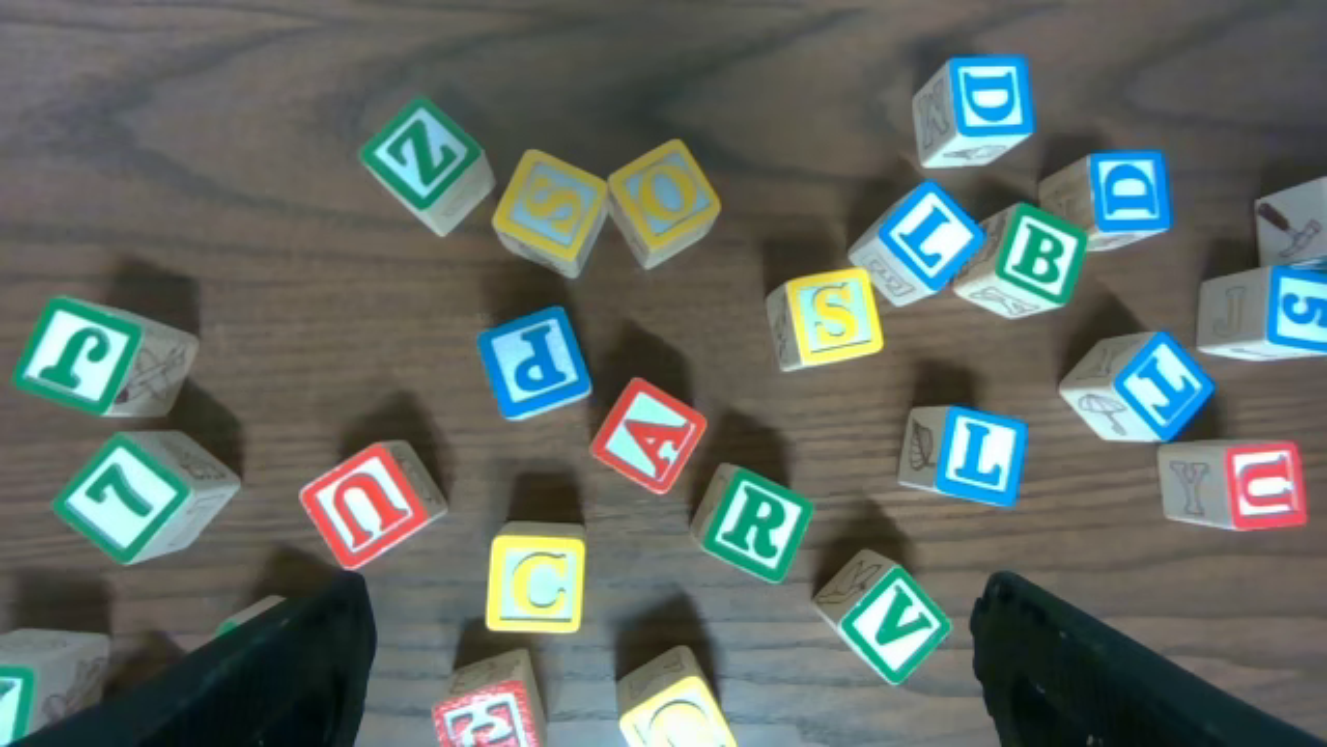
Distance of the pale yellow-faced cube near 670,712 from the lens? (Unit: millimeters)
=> Roughly 215 mm.
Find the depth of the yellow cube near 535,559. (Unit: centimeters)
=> Roughly 21.4 cm.
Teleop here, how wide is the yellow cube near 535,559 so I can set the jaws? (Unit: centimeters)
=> Roughly 2.9 cm.
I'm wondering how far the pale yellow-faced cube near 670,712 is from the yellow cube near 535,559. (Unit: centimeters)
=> Roughly 6.6 cm.
